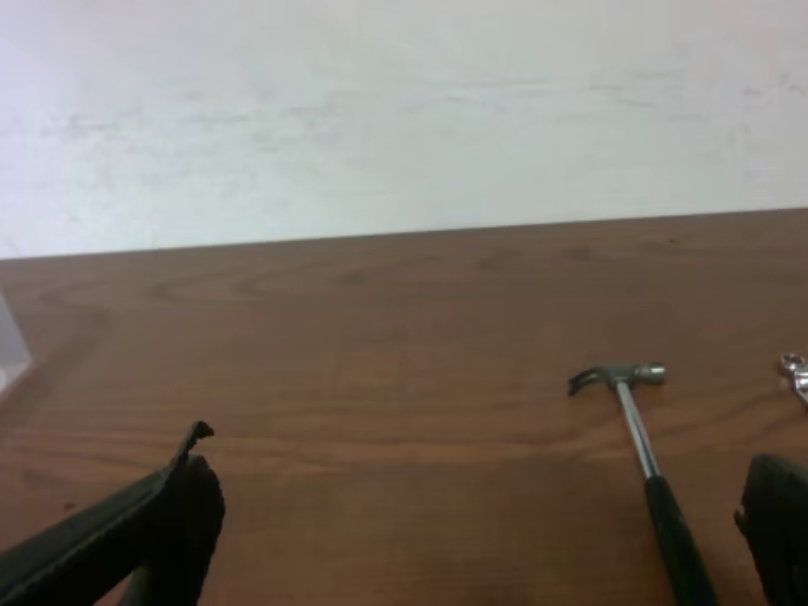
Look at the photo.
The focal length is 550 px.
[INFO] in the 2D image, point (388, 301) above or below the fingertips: above
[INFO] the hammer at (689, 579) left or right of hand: right
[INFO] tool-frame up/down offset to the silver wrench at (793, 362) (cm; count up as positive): -12.2
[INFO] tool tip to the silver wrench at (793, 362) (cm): 35.3
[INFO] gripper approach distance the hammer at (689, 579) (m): 0.098
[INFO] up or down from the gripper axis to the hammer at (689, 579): down
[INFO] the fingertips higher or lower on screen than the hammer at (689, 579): higher
